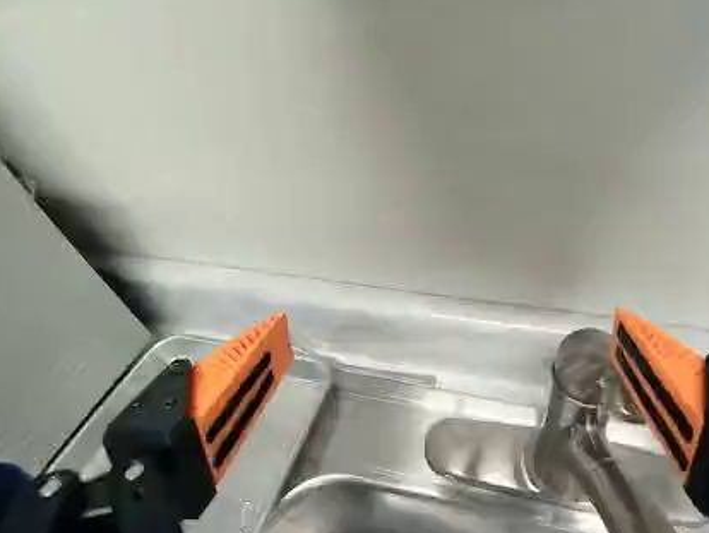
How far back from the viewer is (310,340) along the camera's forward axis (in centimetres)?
51.4

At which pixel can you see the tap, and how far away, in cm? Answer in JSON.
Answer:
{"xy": [584, 391], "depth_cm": 24.8}

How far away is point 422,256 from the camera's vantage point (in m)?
0.393

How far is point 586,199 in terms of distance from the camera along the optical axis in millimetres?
282

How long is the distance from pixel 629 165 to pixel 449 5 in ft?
0.536

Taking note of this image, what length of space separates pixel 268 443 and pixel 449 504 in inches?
7.57

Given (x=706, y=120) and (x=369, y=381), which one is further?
(x=369, y=381)

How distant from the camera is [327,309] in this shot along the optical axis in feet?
1.532

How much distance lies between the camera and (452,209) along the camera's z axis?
1.111ft

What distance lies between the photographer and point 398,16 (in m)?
0.245

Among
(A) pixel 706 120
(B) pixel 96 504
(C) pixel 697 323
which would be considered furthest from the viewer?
(C) pixel 697 323

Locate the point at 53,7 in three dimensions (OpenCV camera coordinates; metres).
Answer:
(-0.227, -0.199, 0.346)

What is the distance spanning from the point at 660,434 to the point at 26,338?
19.76 inches

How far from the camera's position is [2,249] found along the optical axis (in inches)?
16.07

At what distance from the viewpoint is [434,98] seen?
0.899 feet

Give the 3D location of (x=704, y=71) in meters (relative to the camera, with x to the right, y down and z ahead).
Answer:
(0.204, -0.114, 0.192)

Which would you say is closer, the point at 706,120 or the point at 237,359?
the point at 237,359

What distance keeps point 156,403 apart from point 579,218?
0.293 meters
